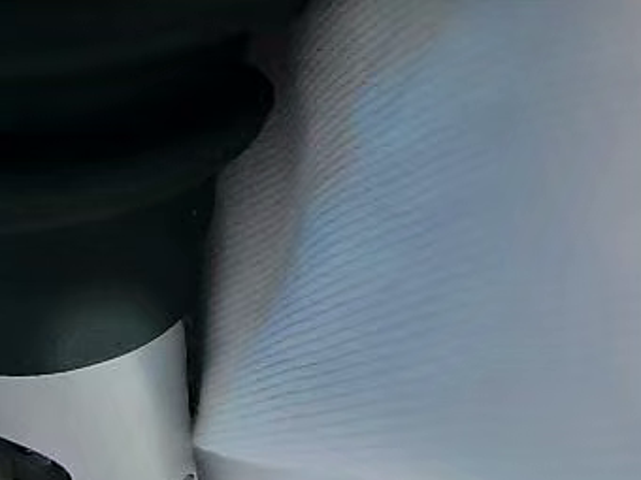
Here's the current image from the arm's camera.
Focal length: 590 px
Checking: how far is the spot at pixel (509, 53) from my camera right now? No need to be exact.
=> About 7 centimetres from the camera.
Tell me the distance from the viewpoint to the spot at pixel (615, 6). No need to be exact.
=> The spot at pixel (615, 6) sits about 7 centimetres away.
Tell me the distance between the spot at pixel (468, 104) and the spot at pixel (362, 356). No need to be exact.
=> About 3 centimetres apart.
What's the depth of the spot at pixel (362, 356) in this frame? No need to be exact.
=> Around 7 centimetres.
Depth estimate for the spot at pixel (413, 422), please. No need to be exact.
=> The depth is 8 centimetres.
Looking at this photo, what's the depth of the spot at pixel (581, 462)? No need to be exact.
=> I'd estimate 8 centimetres.
